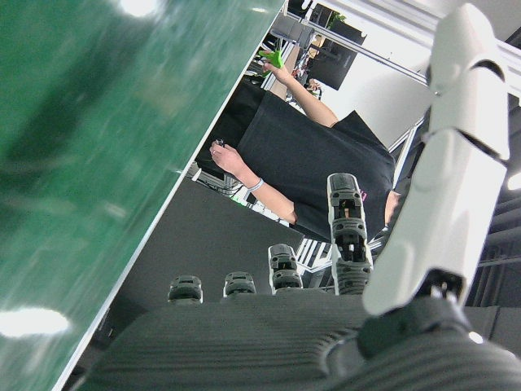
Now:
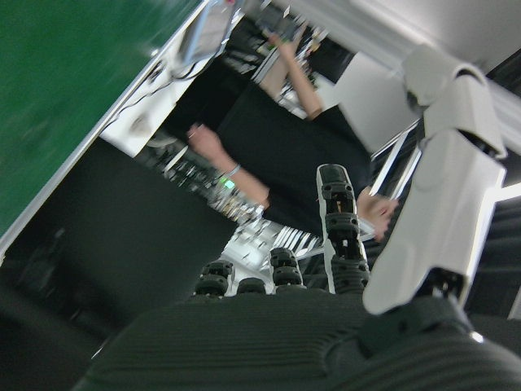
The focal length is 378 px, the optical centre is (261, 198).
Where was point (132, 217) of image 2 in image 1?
[177, 259]
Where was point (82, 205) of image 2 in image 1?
hidden
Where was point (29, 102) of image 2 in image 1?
[154, 156]
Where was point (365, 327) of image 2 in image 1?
on the gripper
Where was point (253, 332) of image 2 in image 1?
on the gripper
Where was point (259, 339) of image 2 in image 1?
on the gripper
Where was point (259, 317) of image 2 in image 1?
on the gripper
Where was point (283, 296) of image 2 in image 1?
on the gripper
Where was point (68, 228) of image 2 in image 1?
hidden
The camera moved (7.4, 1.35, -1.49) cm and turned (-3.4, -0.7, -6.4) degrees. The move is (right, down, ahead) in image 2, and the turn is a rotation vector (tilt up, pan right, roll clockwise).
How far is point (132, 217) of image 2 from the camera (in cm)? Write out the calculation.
In image 1: (177, 259)
Lens distortion: small
Without the rotation = (177, 259) rotated by (3.4, 0.7, 6.4) degrees = (177, 227)
Parallax in x = 177 - 132 = 45 px
Pixels from centre = 177 - 261 = -84 px
Depth = (focal length · move right - pixels from centre · move ahead) / parallax = (378 · 7.4 - (-84) · (-1.49)) / 45 = (2797.2 - 125.16) / 45 = 2672.04 / 45 = 59.4 cm
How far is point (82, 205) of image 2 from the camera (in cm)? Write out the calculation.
In image 1: hidden, so can't triangulate
Depth ≈ 59.4 cm
